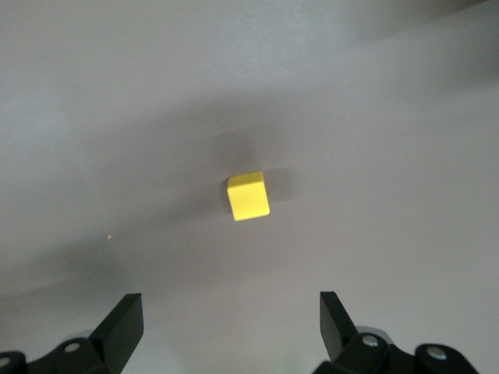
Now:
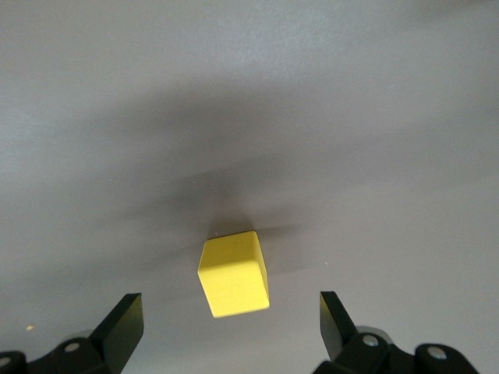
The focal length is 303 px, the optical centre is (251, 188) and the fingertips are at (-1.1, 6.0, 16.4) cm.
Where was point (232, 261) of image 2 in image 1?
[248, 182]
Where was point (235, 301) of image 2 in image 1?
[248, 209]
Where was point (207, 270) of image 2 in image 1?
[232, 187]
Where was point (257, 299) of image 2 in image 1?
[262, 208]
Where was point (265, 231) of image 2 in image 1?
[268, 171]
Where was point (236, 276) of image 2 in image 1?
[250, 191]
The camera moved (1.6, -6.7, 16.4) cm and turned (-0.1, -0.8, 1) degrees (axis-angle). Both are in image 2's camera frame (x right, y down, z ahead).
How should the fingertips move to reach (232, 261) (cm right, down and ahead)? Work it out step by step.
Same point in image 1: (248, 182)
Lens distortion: small
Corrected for the turn = (248, 182) rotated by (0.1, 0.8, -1) degrees = (252, 181)
Parallax in y = 181 - 261 = -80 px
Pixels from centre = 181 - 188 = -7 px
Depth = (focal length * move down - pixels from centre * move ahead) / parallax = (303 * (-6.7) - (-7) * 16.4) / (-80) = (-2030.1 - (-114.8)) / (-80) = -1915.3 / (-80) = 23.9 cm
Right of the camera = (x - centre x) * depth / focal length = (232 - 251) * 23.9 / 303 = -1.5 cm
Down from the camera = (y - centre y) * depth / focal length = (261 - 188) * 23.9 / 303 = 5.8 cm
Offset = (right, down, depth) - fingertips = (-1.5, 5.8, 23.9) - (-1.1, 6.0, 16.4) = (-0.4, -0.2, 7.5) cm
Between the fingers? no
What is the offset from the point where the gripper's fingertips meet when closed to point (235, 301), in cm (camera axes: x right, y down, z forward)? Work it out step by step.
Same point in image 1: (248, 209)
Lens distortion: small
Corrected for the turn = (248, 209) rotated by (0.1, 0.8, -1) degrees = (253, 208)
Parallax in y = 208 - 301 = -93 px
Pixels from centre = 208 - 188 = 20 px
Depth = (focal length * move down - pixels from centre * move ahead) / parallax = (303 * (-6.7) - 20 * 16.4) / (-93) = (-2030.1 - 328) / (-93) = -2358.1 / (-93) = 25.4 cm
Right of the camera = (x - centre x) * depth / focal length = (235 - 251) * 25.4 / 303 = -1.3 cm
Down from the camera = (y - centre y) * depth / focal length = (301 - 188) * 25.4 / 303 = 9.5 cm
Offset = (right, down, depth) - fingertips = (-1.3, 9.5, 25.4) - (-1.1, 6.0, 16.4) = (-0.2, 3.5, 9.0) cm
Between the fingers? no
